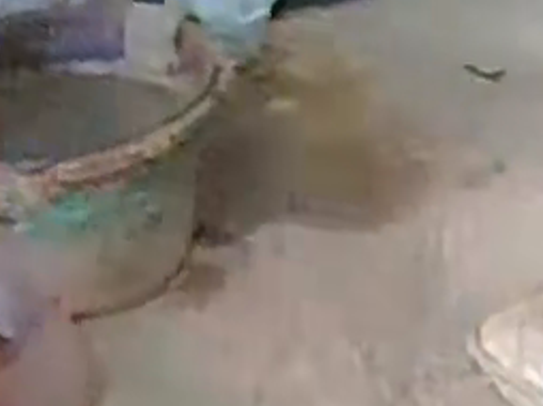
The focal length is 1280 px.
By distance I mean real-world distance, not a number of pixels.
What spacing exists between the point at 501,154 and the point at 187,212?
33.2 centimetres

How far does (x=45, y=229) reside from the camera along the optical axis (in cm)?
90.4

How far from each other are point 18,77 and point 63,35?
0.05 metres

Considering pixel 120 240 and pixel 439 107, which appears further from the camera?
pixel 439 107

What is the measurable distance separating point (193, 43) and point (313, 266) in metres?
0.20

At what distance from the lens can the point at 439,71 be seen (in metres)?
1.22

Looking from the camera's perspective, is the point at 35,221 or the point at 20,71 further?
the point at 20,71

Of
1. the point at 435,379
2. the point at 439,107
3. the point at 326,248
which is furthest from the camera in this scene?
the point at 439,107

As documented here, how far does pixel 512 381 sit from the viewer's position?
0.85 m

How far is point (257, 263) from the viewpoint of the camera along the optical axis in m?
1.02

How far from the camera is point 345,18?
1.34 metres

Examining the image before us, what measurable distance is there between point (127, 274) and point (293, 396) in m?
0.16

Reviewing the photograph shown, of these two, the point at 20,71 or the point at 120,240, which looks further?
the point at 20,71

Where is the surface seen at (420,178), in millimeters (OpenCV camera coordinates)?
(128, -21, 1095)

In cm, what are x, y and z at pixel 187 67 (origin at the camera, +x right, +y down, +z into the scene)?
(-6.7, -10.9, 103.0)

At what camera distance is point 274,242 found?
1.01 m

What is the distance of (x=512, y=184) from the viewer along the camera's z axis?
108.0 cm

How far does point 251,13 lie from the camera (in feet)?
4.31

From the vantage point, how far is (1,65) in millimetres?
1046

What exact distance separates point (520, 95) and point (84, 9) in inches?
16.47

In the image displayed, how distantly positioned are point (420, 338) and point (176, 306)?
18.7 centimetres

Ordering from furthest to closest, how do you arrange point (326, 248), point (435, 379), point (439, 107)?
point (439, 107)
point (326, 248)
point (435, 379)

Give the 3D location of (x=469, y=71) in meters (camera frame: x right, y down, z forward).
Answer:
(0.190, -0.126, 1.218)
